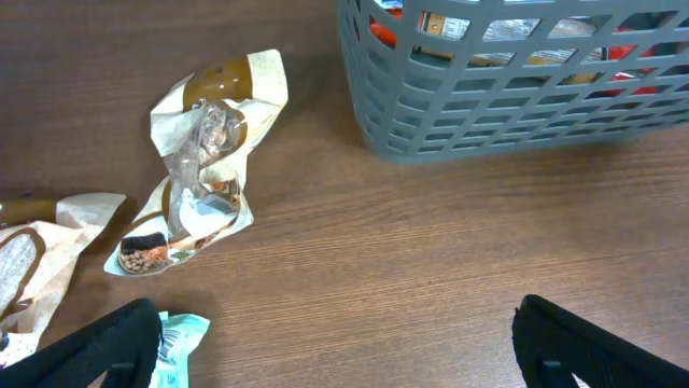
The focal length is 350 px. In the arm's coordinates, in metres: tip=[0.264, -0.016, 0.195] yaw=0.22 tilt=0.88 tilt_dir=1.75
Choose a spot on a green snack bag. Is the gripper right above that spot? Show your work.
Green snack bag: pixel (185, 328)
Going straight down, the gripper lands at: (331, 340)
Offset right in the picture ≈ -0.109 m
Offset up in the picture ≈ 0.007 m
Picture right, in the arm's axes = (cos(yaw), sin(yaw)) = (cos(0.22), sin(0.22)) = (0.976, 0.218)
Picture up, in the arm's axes = (-sin(yaw), cos(yaw)) = (-0.218, 0.976)
Move = offset right × picture right + offset up × picture up = -0.109 × (0.976, 0.218) + 0.007 × (-0.218, 0.976) = (-0.108, -0.017) m
New position = tip + move = (0.264, -0.016) + (-0.108, -0.017) = (0.156, -0.033) m
Distance to move = √((-0.108)² + (-0.017)²) = 0.109 m
Lined up (within 0.02 m)? 0.109 ≥ 0.02, so no
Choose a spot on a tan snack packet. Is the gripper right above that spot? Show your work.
Tan snack packet: pixel (213, 116)
Going straight down, the gripper lands at: (331, 340)
Offset right in the picture ≈ -0.106 m
Offset up in the picture ≈ 0.174 m
Picture right, in the arm's axes = (cos(yaw), sin(yaw)) = (cos(0.22), sin(0.22)) = (0.976, 0.218)
Picture up, in the arm's axes = (-sin(yaw), cos(yaw)) = (-0.218, 0.976)
Move = offset right × picture right + offset up × picture up = -0.106 × (0.976, 0.218) + 0.174 × (-0.218, 0.976) = (-0.141, 0.147) m
New position = tip + move = (0.264, -0.016) + (-0.141, 0.147) = (0.123, 0.131) m
Distance to move = √((-0.141)² + 0.147²) = 0.204 m
Lined up (within 0.02 m)? 0.204 ≥ 0.02, so no
